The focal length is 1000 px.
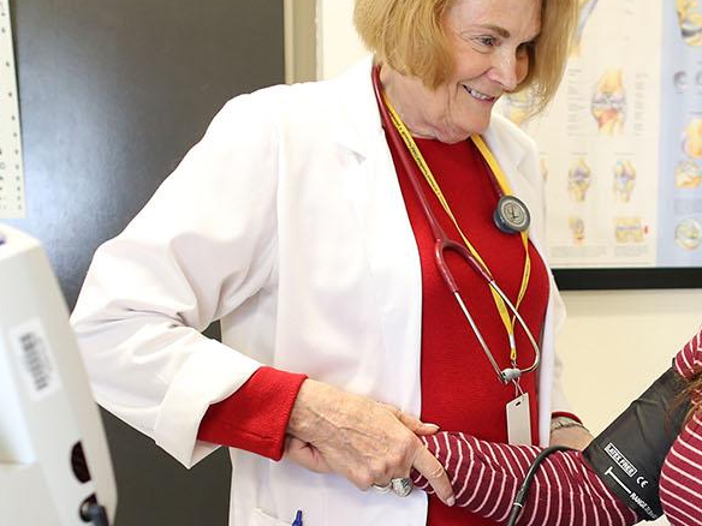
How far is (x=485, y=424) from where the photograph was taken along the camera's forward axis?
121cm

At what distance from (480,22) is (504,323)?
1.19 feet

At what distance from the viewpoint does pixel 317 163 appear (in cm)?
119

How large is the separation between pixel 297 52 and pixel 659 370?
95 cm

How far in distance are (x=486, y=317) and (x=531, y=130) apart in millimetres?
730

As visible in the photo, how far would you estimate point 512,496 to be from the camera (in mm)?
1108

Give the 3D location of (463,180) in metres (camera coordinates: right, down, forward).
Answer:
(0.15, -0.11, 1.29)

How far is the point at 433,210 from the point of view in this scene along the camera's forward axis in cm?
123

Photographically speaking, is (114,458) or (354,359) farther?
(114,458)

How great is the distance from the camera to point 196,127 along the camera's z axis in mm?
1693

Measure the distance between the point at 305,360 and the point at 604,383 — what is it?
0.97 meters

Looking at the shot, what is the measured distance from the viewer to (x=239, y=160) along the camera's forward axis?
1135 millimetres

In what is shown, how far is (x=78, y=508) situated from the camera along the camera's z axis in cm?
62

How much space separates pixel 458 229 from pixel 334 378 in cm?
23

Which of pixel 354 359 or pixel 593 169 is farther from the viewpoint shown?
pixel 593 169

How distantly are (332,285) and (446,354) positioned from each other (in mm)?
158

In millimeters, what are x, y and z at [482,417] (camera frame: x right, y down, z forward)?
(160, 187, 1211)

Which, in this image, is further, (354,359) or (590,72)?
(590,72)

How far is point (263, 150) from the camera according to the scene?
1.15 meters

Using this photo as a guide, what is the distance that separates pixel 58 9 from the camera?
1.64m

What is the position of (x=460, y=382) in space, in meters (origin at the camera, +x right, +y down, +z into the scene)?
(0.13, 0.14, 1.20)
